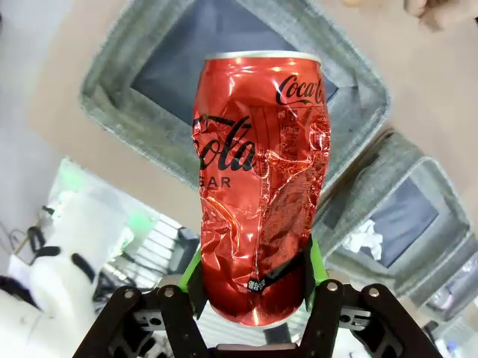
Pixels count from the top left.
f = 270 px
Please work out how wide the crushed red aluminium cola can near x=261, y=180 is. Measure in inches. Probably around 2.0 in.
